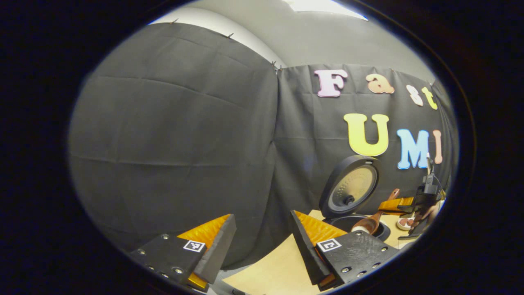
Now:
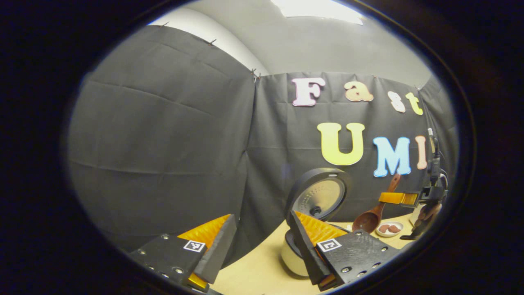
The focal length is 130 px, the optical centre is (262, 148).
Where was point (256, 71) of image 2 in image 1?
[276, 64]
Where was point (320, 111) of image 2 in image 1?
[345, 102]
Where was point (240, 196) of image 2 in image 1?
[267, 188]
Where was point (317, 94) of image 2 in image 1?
[340, 85]
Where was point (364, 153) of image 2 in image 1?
[389, 144]
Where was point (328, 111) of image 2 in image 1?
[353, 102]
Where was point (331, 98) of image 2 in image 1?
[354, 90]
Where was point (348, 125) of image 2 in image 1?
[373, 116]
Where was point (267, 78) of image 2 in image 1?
[289, 69]
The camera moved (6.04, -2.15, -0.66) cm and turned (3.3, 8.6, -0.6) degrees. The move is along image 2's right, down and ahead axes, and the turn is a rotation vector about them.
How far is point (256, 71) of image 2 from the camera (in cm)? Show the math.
Same point in image 1: (276, 64)
Lens distortion: too large to triangulate
Depth ~ 128.6 cm
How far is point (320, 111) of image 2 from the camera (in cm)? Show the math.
Same point in image 1: (345, 102)
Lens distortion: too large to triangulate
Depth ~ 90.3 cm
